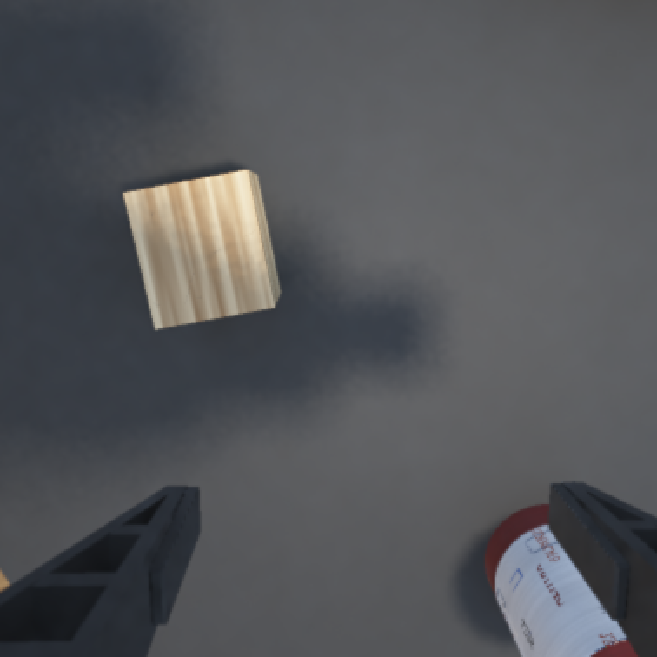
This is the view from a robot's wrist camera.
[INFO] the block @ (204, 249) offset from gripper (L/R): 50 millimeters left
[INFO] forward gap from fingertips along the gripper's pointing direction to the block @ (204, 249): 88 millimeters
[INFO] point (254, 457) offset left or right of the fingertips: 38 millimeters left
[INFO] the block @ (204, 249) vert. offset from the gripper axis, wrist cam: 44 millimeters up
